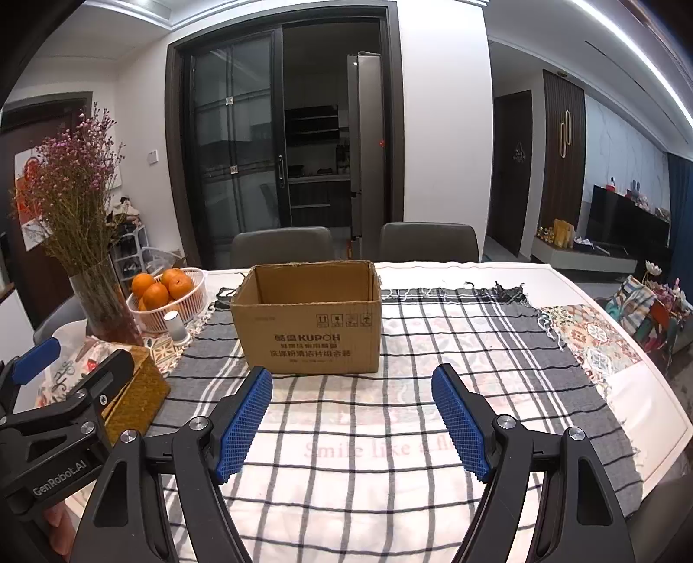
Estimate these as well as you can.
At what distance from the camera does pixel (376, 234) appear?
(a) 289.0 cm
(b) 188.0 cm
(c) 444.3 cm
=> b
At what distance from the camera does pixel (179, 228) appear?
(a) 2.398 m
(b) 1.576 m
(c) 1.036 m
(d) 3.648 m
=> b
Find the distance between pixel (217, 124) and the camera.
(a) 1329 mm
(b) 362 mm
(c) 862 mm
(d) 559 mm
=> a
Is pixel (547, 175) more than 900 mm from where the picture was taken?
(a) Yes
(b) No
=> a
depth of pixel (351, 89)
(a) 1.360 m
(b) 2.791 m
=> a
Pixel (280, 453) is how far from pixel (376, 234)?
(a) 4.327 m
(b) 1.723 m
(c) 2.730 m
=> b
